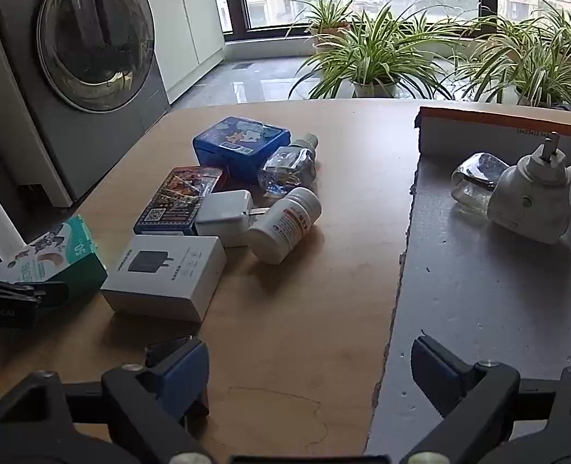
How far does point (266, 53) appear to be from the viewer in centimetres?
185.2

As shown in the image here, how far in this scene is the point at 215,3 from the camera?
1.729 metres

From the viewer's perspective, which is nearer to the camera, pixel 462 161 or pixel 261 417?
pixel 261 417

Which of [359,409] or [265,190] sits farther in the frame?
[265,190]

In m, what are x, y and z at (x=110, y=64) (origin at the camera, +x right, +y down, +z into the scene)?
(-0.536, -0.509, 1.087)

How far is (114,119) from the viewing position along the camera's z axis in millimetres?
1173

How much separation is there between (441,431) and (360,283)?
20.2cm

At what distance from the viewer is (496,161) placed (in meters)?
0.281

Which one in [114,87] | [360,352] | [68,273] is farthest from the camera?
[114,87]

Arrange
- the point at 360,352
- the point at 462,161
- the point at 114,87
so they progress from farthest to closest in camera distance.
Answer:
1. the point at 114,87
2. the point at 462,161
3. the point at 360,352

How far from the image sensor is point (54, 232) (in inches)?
12.44

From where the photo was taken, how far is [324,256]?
0.285m

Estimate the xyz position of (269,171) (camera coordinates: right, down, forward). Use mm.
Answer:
(-13, -49, 333)

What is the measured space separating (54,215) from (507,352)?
3.966 ft

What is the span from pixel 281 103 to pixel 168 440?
0.483 meters

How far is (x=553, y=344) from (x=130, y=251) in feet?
0.945

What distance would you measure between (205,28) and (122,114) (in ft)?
2.435

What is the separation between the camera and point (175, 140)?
472 mm

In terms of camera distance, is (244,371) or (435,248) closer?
(244,371)

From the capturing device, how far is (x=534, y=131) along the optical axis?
11.97 inches

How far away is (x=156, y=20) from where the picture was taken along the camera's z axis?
1.328 metres

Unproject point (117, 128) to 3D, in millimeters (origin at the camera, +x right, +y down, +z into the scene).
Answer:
(-538, -330, 1201)

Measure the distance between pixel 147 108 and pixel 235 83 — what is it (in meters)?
0.458
